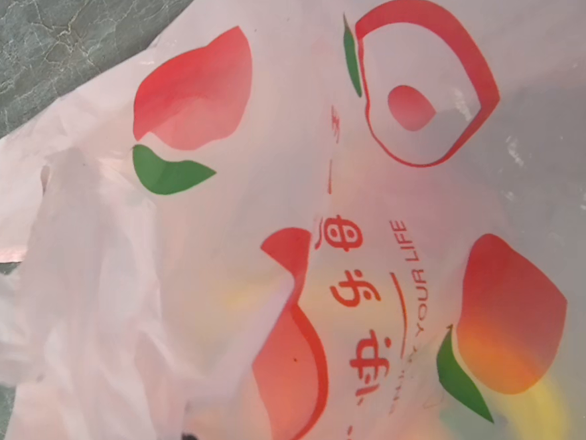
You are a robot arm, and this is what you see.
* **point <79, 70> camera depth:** 303 millimetres
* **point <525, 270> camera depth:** 234 millimetres
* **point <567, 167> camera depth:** 234 millimetres
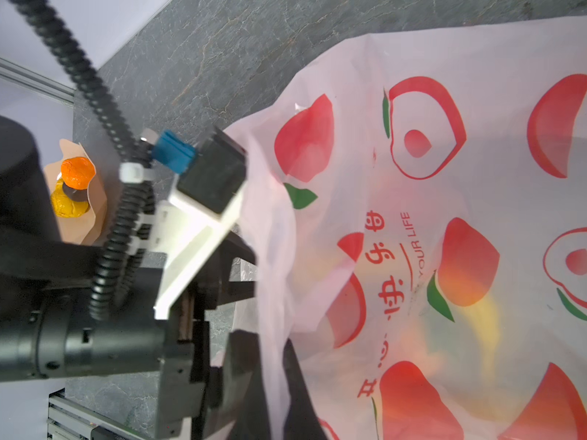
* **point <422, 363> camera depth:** 205 millimetres
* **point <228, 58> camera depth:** 351 millimetres
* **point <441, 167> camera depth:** 225 millimetres
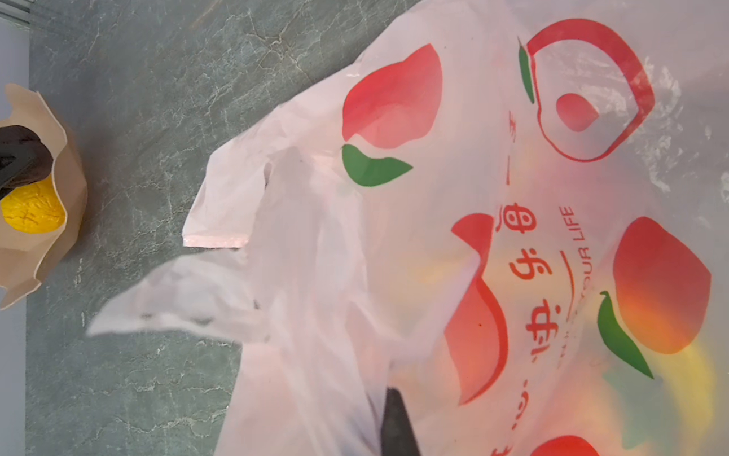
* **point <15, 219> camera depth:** 467 millimetres
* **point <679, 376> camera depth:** 175 millimetres
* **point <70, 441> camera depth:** 486 millimetres
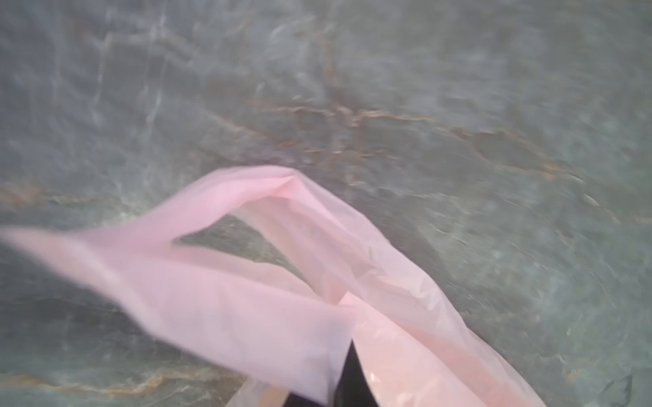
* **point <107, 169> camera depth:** 100 millimetres
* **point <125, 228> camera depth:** 106 millimetres
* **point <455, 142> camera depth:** 122 millimetres
